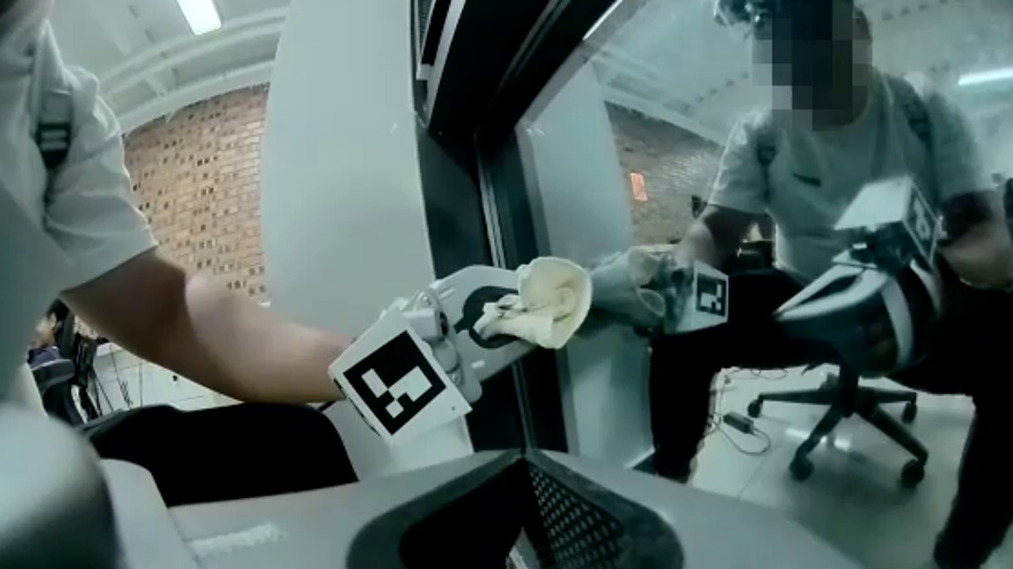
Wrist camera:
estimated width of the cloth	3 in
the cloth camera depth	9 in
